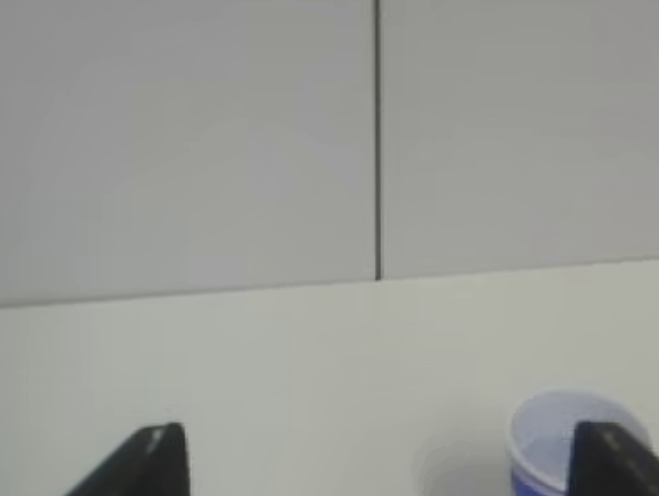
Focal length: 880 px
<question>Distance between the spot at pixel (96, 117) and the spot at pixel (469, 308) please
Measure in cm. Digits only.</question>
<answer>29.3</answer>
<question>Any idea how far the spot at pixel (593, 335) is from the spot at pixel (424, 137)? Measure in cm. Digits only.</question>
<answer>18.4</answer>
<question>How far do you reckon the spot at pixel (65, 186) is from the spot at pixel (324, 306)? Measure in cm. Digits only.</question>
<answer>20.0</answer>
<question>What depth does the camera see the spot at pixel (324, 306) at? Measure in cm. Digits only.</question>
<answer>65.2</answer>
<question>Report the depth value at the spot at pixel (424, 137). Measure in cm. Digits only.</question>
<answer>62.2</answer>
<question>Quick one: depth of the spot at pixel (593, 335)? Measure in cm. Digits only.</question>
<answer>61.8</answer>
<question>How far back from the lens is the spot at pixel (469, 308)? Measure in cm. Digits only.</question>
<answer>64.6</answer>
